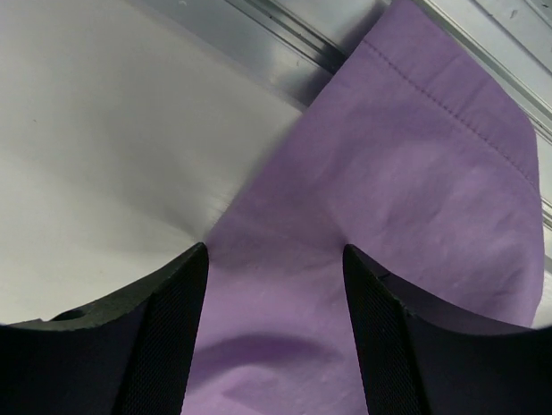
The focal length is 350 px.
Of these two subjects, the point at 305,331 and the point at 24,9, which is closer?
the point at 24,9

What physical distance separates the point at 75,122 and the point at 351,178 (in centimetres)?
10.4

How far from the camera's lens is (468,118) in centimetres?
13.5

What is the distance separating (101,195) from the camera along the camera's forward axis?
138mm

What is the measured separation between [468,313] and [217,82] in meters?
0.101

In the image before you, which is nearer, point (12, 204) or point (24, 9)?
point (24, 9)

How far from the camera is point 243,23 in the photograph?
113mm

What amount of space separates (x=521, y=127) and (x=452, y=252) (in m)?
0.061

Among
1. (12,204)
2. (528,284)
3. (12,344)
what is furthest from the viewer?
(528,284)

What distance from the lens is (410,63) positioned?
124 millimetres

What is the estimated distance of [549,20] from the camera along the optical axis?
5.24 inches

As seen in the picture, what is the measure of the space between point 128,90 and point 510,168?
154mm

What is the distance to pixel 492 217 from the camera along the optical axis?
0.510 ft

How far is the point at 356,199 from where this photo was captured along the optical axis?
0.476ft

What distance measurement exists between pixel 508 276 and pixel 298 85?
14.0cm

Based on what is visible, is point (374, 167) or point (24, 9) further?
point (374, 167)

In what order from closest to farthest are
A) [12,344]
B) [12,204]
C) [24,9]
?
[12,344]
[24,9]
[12,204]

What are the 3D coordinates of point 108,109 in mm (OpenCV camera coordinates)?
(-58, -34, 122)

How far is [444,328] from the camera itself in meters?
0.063

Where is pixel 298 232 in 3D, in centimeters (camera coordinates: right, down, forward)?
(1.0, 1.1, 15.1)

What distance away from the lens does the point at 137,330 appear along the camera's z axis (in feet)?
0.252

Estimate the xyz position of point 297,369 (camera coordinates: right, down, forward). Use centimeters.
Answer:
(1.2, 8.9, 19.1)

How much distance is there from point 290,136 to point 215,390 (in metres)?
0.144
